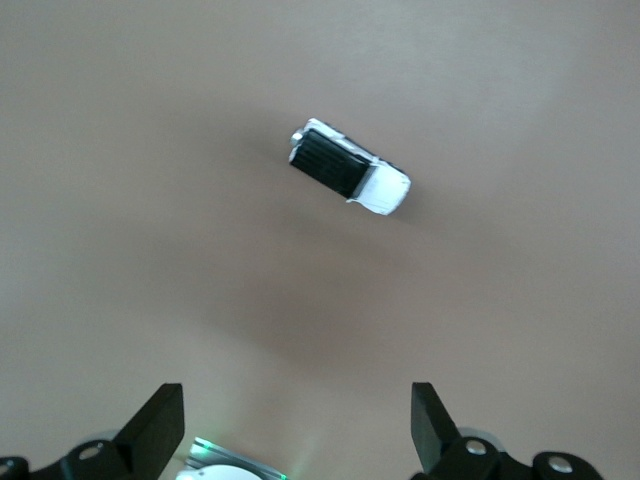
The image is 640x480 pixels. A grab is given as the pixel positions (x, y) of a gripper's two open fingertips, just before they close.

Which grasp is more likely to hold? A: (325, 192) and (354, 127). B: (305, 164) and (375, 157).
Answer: A

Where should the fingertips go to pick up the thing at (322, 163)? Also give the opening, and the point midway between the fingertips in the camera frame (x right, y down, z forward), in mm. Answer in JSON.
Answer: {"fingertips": [[331, 193], [365, 138]], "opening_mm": 69, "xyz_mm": [26, -82, 411]}

